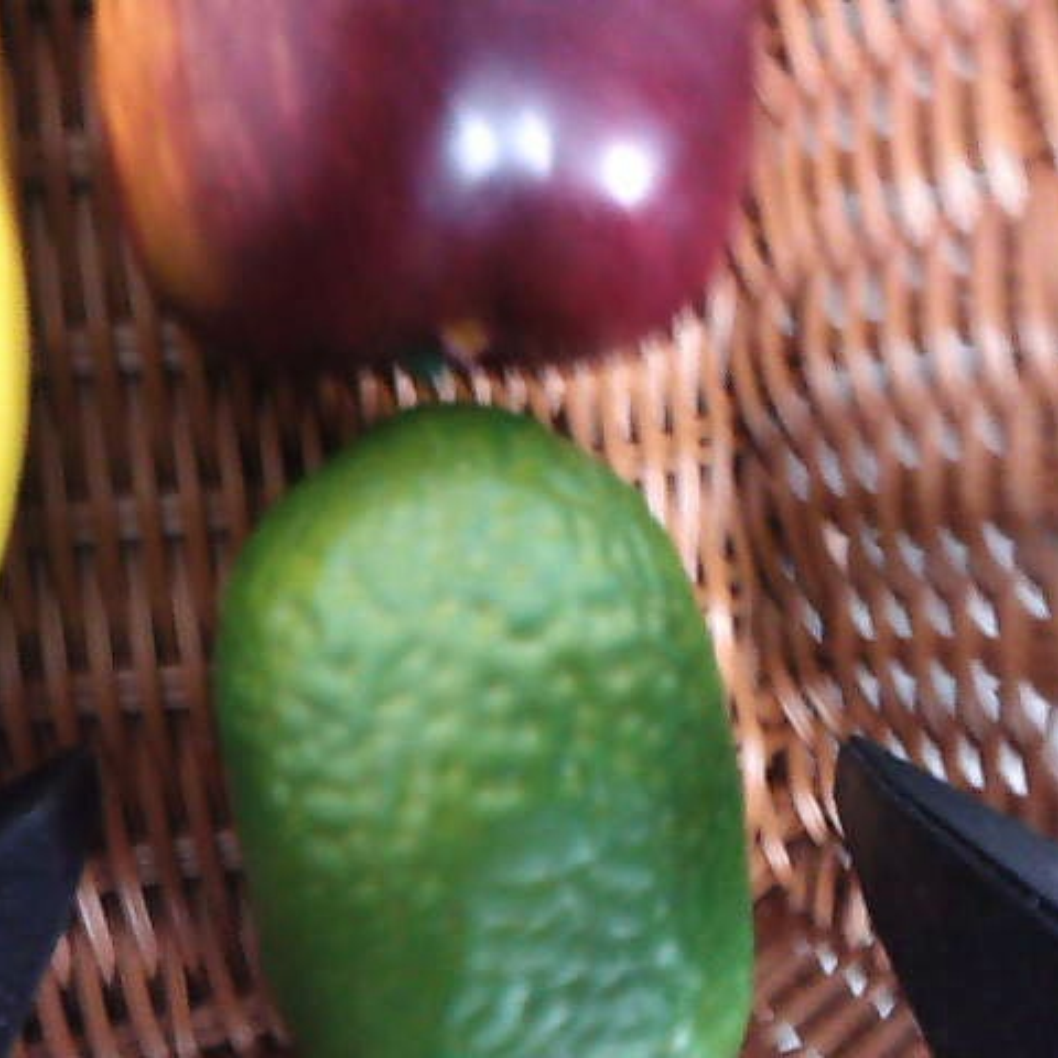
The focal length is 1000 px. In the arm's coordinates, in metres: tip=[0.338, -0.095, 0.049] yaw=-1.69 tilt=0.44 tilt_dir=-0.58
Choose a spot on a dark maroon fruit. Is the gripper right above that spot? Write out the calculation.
Dark maroon fruit: at (430, 164)
Going straight down, the gripper lands at: (478, 770)
Gap right in the picture ≈ -0.013 m
Gap up in the picture ≈ 0.059 m
Picture right, in the arm's axes = (cos(yaw), sin(yaw)) = (cos(-1.69), sin(-1.69)) = (-0.119, -0.993)
Picture up, in the arm's axes = (-sin(yaw), cos(yaw)) = (0.993, -0.119)
Move = gap right · picture right + gap up · picture up = -0.013 · (-0.119, -0.993) + 0.059 · (0.993, -0.119) = (0.060, 0.006) m
Goal = tip + move = (0.338, -0.095) + (0.060, 0.006) = (0.398, -0.089) m
Distance to move = √(0.060² + 0.006²) = 0.060 m
Lined up (within 0.02 m)? 0.060 ≥ 0.02, so no
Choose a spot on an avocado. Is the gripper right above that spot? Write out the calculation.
Avocado: at (490, 750)
Going straight down, the gripper lands at: (478, 770)
Gap right in the picture ≈ -0.007 m
Gap up in the picture ≈ 0.009 m
Picture right, in the arm's axes = (cos(yaw), sin(yaw)) = (cos(-1.69), sin(-1.69)) = (-0.119, -0.993)
Picture up, in the arm's axes = (-sin(yaw), cos(yaw)) = (0.993, -0.119)
Move = gap right · picture right + gap up · picture up = -0.007 · (-0.119, -0.993) + 0.009 · (0.993, -0.119) = (0.010, 0.006) m
Goal = tip + move = (0.338, -0.095) + (0.010, 0.006) = (0.348, -0.089) m
Distance to move = √(0.010² + 0.006²) = 0.012 m
Lined up (within 0.02 m)? 0.012 < 0.02, so yes
